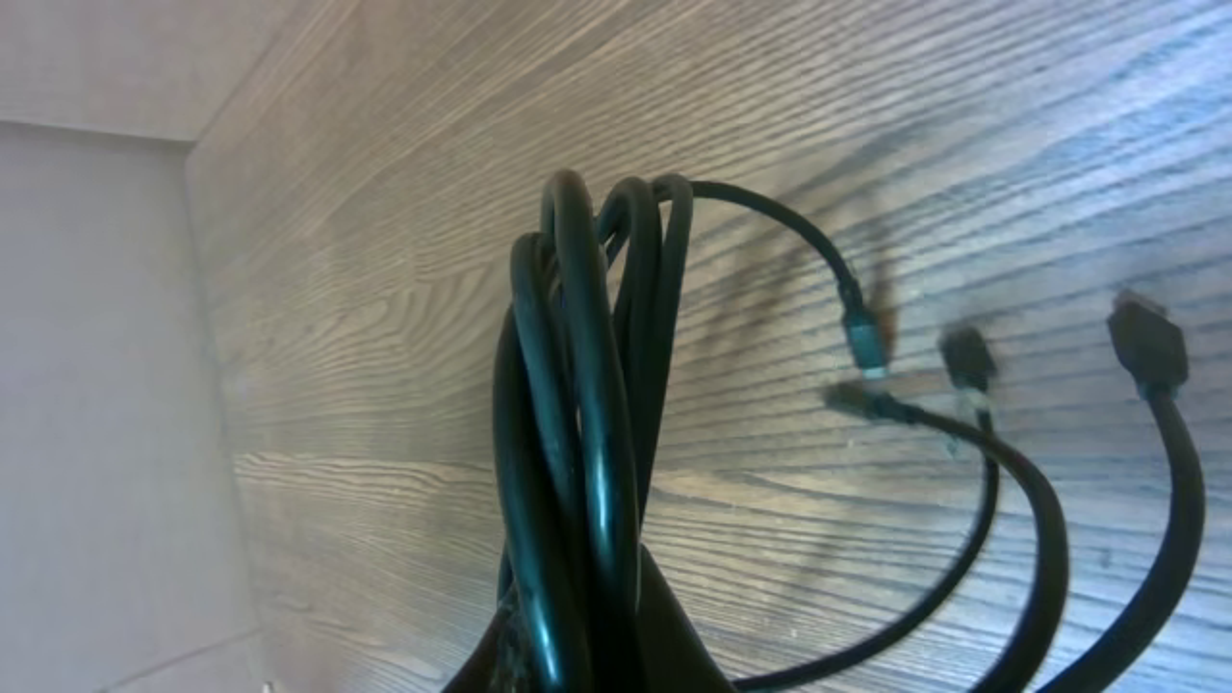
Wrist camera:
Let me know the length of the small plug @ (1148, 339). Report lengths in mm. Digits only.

28

